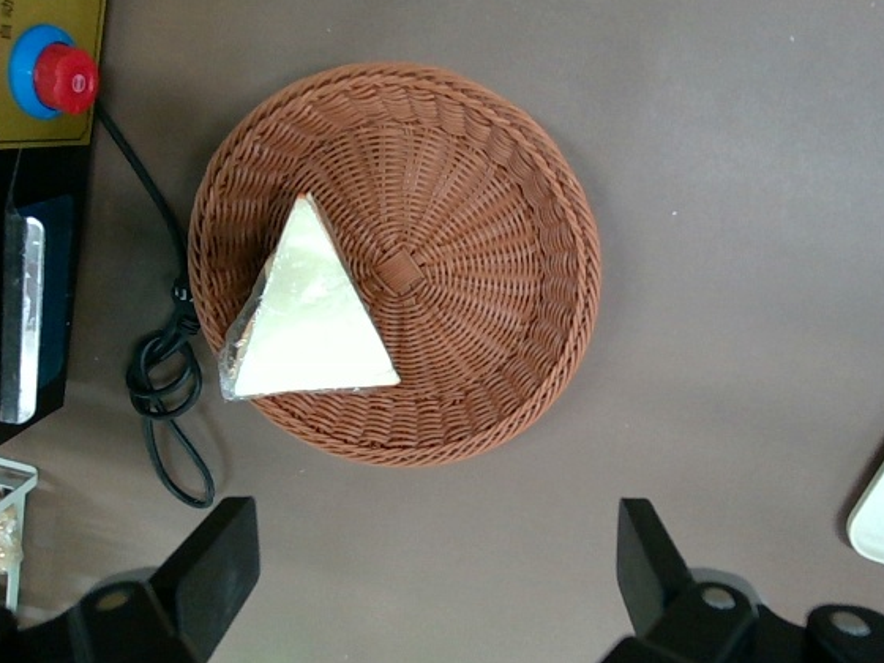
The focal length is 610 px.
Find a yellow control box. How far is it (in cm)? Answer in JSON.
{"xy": [43, 27], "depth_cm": 37.9}
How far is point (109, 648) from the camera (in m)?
0.091
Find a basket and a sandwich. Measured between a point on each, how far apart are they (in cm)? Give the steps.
Basket: pixel (486, 247), depth ≈ 45.9 cm
Sandwich: pixel (308, 316), depth ≈ 41.7 cm
Offset across the image ≈ 13.2 cm
Depth offset = 45.9 - 41.7 = 4.2 cm
Total distance = √(offset across the image² + depth offset²) = √(13.2² + 4.2²) = 13.9 cm
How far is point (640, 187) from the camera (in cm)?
45.7
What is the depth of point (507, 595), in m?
0.574
